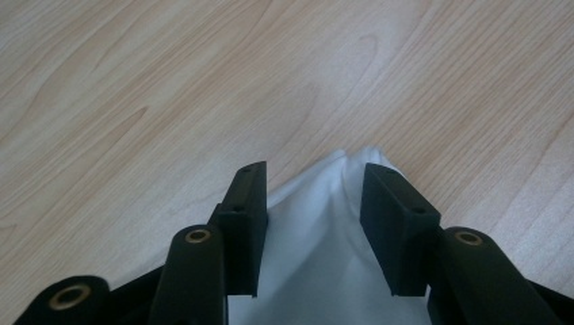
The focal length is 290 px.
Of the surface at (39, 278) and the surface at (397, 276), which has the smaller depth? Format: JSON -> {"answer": "surface at (397, 276)"}
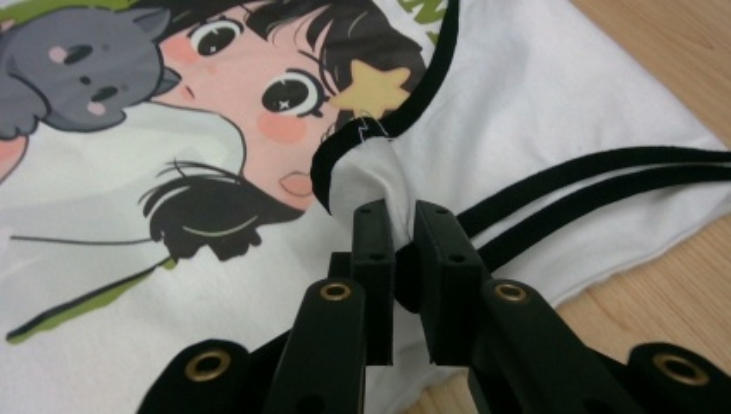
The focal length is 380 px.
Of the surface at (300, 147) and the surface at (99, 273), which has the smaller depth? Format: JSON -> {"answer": "surface at (99, 273)"}
